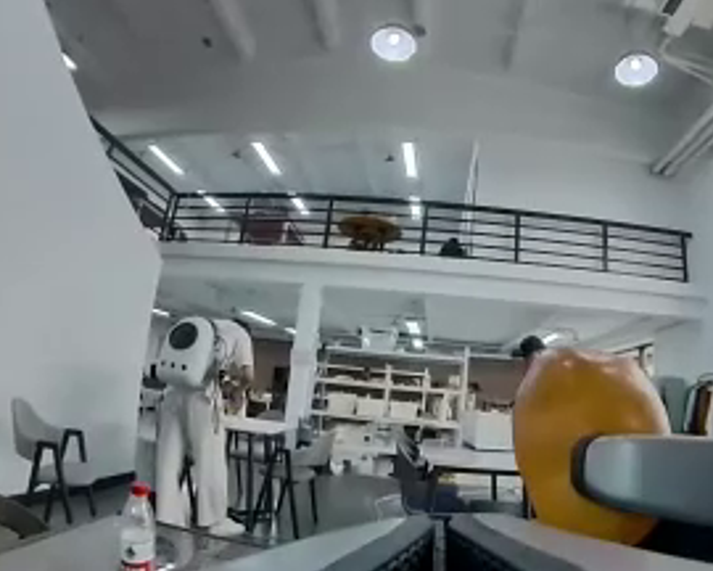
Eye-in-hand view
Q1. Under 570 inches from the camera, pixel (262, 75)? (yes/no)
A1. Yes.

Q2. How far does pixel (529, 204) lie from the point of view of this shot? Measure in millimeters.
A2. Approx. 5373 millimeters.

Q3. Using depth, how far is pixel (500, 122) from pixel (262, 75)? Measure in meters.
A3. Approx. 3.810 meters.

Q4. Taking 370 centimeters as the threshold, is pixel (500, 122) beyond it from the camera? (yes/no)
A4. Yes.

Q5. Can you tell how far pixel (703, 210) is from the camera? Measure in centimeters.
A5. Approx. 416.5 centimeters.

